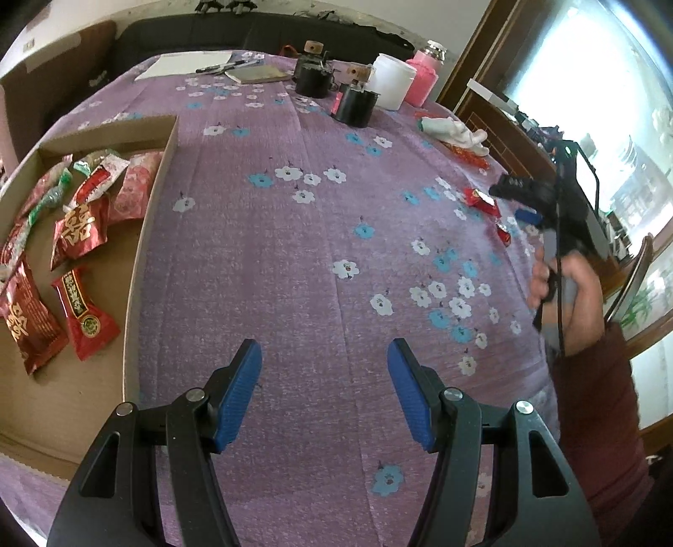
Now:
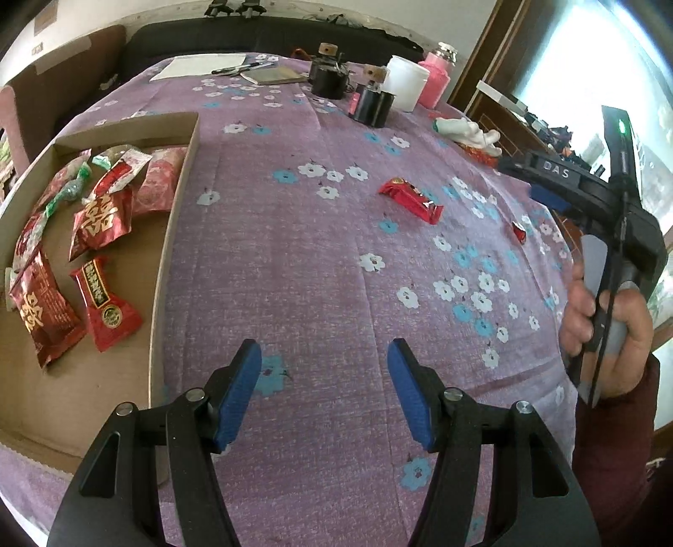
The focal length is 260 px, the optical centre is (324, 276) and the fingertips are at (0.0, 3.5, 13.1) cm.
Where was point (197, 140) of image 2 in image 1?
[175, 144]
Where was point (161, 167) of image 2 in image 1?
[138, 174]
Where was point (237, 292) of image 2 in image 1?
[209, 300]
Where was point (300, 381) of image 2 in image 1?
[269, 389]
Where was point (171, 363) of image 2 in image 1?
[146, 371]
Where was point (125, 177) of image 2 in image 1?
[104, 184]
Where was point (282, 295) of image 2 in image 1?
[252, 304]
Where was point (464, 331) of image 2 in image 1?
[440, 338]
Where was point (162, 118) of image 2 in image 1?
[141, 121]
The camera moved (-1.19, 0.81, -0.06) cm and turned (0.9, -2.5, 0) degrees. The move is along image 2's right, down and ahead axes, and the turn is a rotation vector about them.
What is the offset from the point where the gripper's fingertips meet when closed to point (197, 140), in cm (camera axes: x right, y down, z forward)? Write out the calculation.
Same point in image 1: (175, 144)
Lens distortion: too large to triangulate
Depth ≈ 21.7 cm
Right of the camera ≈ -12.9 cm
Down from the camera ≈ -13.9 cm
Offset = (right, down, depth) - fingertips = (-12.9, -13.9, 21.7) - (0.0, 3.5, 13.1) = (-12.9, -17.4, 8.6) cm
Would closing now pinch that exact spot? no
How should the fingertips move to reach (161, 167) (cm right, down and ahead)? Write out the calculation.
Same point in image 1: (138, 174)
Lens distortion: too large to triangulate
Depth ≈ 17.1 cm
Right of the camera ≈ -13.5 cm
Down from the camera ≈ -9.0 cm
Offset = (right, down, depth) - fingertips = (-13.5, -9.0, 17.1) - (0.0, 3.5, 13.1) = (-13.5, -12.5, 4.0) cm
Would closing now pinch that exact spot? no
